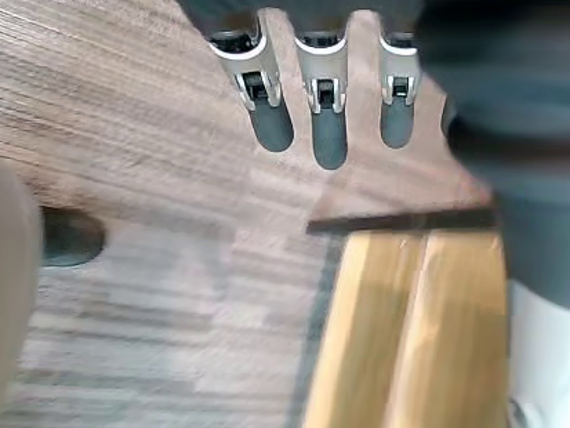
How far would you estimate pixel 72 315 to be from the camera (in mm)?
524

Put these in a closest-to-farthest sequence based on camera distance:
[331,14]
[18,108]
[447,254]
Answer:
1. [331,14]
2. [447,254]
3. [18,108]

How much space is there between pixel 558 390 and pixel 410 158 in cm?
65.5

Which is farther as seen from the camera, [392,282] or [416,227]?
[392,282]

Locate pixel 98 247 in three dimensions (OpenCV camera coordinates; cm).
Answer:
(-21.1, 3.9, 52.8)

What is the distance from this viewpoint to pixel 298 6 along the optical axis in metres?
0.070

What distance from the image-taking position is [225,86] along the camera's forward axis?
1.923 feet

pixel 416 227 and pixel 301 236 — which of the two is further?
pixel 301 236

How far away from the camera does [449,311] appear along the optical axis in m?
0.353

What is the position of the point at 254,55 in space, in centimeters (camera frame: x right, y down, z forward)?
(-0.9, -4.8, 13.0)

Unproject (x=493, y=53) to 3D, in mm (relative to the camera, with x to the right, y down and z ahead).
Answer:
(23, -18, 44)

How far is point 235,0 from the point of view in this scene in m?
0.068

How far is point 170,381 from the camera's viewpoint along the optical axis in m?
0.554

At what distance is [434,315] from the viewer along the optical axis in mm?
355

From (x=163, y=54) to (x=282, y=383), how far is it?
467mm

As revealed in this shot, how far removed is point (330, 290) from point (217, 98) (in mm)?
316

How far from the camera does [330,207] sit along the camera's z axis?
633 millimetres

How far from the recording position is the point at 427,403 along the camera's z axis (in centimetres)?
34.6

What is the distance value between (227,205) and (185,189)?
0.055 m

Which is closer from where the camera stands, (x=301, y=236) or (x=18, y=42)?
(x=18, y=42)

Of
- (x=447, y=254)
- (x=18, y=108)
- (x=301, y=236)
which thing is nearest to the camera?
(x=447, y=254)

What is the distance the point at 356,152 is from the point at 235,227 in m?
0.223

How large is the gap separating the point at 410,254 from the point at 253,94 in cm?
44.2
